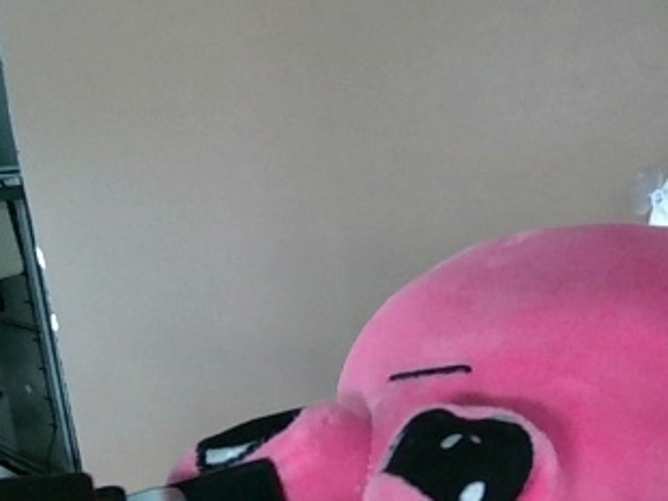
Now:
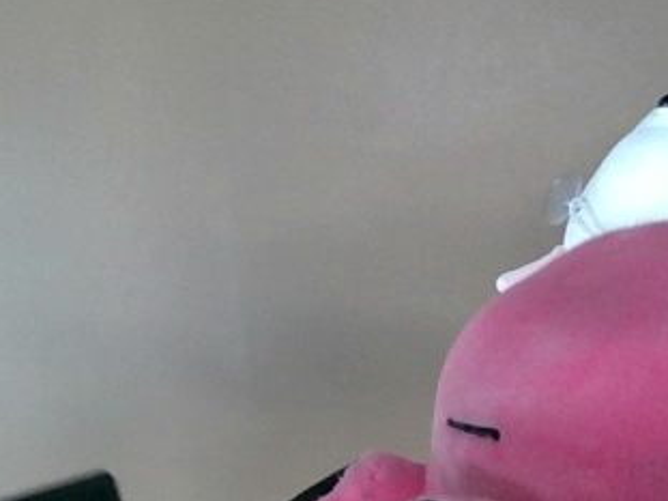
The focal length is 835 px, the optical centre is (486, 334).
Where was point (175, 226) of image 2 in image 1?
[288, 236]
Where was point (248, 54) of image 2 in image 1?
[351, 74]
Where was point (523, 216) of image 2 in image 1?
[611, 212]
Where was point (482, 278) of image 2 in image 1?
hidden
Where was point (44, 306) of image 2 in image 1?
[170, 314]
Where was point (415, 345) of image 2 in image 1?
hidden
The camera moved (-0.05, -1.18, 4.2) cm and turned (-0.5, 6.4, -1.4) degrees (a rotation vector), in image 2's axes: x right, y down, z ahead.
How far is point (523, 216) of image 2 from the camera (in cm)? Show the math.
In image 1: (611, 212)
Lens distortion: small
Corrected for the turn = (611, 212) rotated by (0.5, -6.4, 1.4) degrees = (520, 208)
Parallax in y = 208 - 216 = -8 px, too small to triangulate
Estimated depth ≈ 59.4 cm
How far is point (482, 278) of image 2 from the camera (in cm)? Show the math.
In image 1: hidden, so can't triangulate
Estimated depth ≈ 62.7 cm
